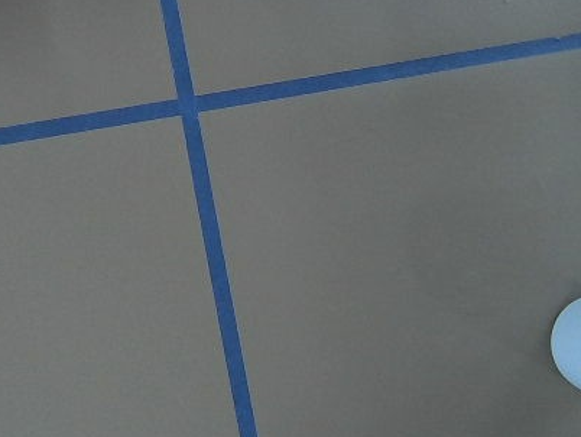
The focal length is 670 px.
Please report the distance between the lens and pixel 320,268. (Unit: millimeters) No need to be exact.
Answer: 396 mm
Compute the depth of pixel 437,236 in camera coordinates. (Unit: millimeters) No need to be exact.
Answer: 406 mm
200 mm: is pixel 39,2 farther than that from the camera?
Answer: yes
